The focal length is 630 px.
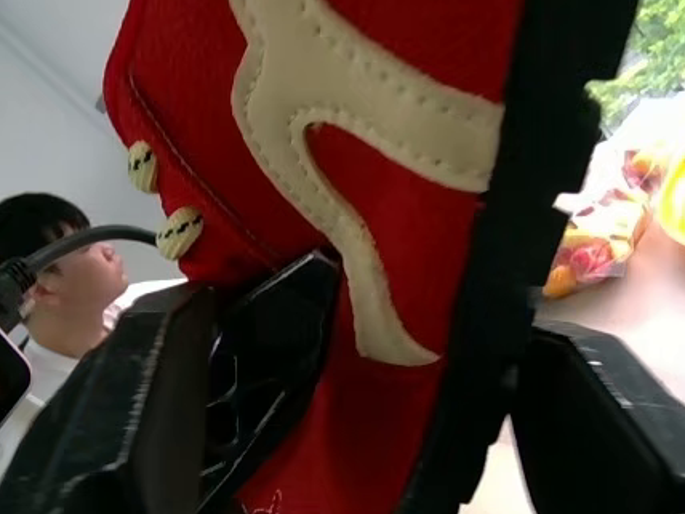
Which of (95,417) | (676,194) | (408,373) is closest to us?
(95,417)

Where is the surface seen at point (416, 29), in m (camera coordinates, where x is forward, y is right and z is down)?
(0.067, 0.008, -0.023)

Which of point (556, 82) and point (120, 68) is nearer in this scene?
point (556, 82)

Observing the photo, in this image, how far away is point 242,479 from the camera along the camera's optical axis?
11.5 cm

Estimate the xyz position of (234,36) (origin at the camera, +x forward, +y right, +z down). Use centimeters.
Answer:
(8.1, -1.4, -2.8)

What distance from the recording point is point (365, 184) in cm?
7.9

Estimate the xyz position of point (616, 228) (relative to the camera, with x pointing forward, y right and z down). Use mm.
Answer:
(559, 238, -25)

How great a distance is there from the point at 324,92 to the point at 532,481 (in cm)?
6.0

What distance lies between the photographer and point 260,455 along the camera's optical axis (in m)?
0.114

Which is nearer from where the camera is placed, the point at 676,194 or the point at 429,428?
the point at 429,428

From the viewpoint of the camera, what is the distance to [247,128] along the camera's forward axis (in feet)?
0.277

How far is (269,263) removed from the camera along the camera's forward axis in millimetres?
103

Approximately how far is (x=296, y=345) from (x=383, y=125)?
4.7 cm

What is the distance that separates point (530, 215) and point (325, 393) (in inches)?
1.83

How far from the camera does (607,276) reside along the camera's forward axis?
55.6 centimetres

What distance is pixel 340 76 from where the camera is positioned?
73 millimetres

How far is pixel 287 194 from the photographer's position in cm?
8.7

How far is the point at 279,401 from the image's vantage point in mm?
111

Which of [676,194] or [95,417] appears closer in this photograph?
[95,417]

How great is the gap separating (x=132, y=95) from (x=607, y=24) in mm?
68

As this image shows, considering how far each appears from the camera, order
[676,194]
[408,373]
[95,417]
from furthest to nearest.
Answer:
[676,194], [408,373], [95,417]
